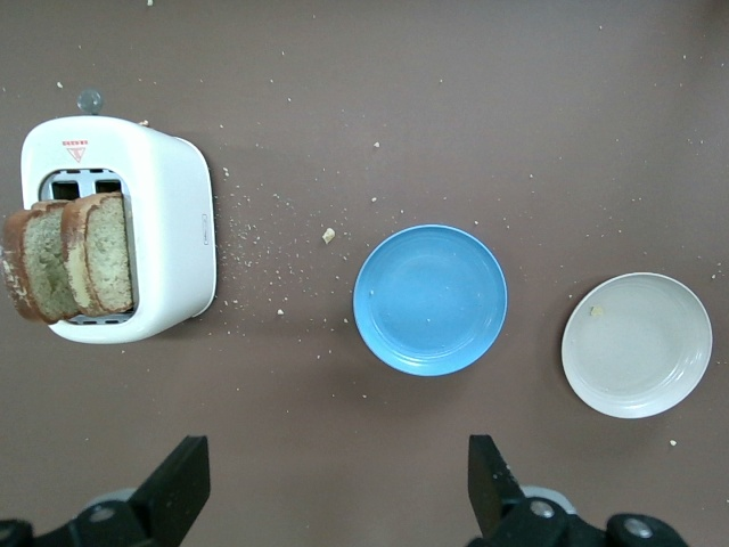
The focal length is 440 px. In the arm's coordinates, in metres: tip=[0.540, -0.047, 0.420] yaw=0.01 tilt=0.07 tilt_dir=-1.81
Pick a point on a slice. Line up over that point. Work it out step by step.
Slice: at (92, 225)
Going straight down, the gripper lands at: (366, 276)
Error right in the image ≈ -0.226 m
Error up in the image ≈ 0.078 m
Image right, in the arm's axes = (cos(yaw), sin(yaw)) = (cos(0.01), sin(0.01)) = (1.000, 0.010)
Image up, in the arm's axes = (-sin(yaw), cos(yaw)) = (-0.010, 1.000)
Move = error right × image right + error up × image up = -0.226 × (1.000, 0.010) + 0.078 × (-0.010, 1.000) = (-0.227, 0.076) m
New position = tip + move = (0.540, -0.047) + (-0.227, 0.076) = (0.313, 0.029) m
Distance to move = √((-0.227)² + 0.076²) = 0.239 m
Lined up already (within 0.02 m)? 0.239 ≥ 0.02, so no
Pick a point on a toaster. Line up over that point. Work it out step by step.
Toaster: at (76, 156)
Going straight down, the gripper lands at: (366, 276)
Error right in the image ≈ -0.266 m
Error up in the image ≈ 0.141 m
Image right, in the arm's axes = (cos(yaw), sin(yaw)) = (cos(0.01), sin(0.01)) = (1.000, 0.010)
Image up, in the arm's axes = (-sin(yaw), cos(yaw)) = (-0.010, 1.000)
Move = error right × image right + error up × image up = -0.266 × (1.000, 0.010) + 0.141 × (-0.010, 1.000) = (-0.267, 0.138) m
New position = tip + move = (0.540, -0.047) + (-0.267, 0.138) = (0.273, 0.091) m
Distance to move = √((-0.267)² + 0.138²) = 0.301 m
Lined up already (within 0.02 m)? 0.301 ≥ 0.02, so no
